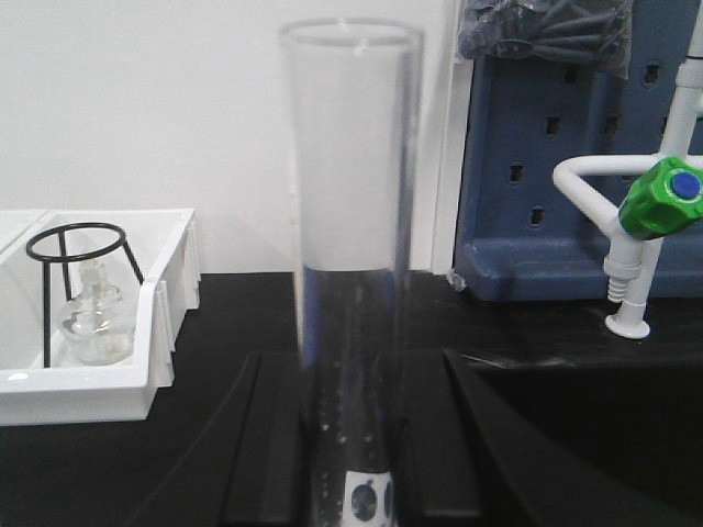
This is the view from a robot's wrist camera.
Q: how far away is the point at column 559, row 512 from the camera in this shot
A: 6.4 centimetres
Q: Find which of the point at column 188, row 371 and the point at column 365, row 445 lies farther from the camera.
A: the point at column 188, row 371
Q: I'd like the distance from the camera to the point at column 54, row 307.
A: 49.1 centimetres
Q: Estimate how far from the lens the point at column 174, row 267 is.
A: 51.7 centimetres
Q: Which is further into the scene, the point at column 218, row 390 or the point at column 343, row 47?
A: the point at column 218, row 390
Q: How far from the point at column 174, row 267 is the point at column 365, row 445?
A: 45.6 centimetres
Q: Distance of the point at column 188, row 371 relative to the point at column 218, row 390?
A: 4.3 centimetres
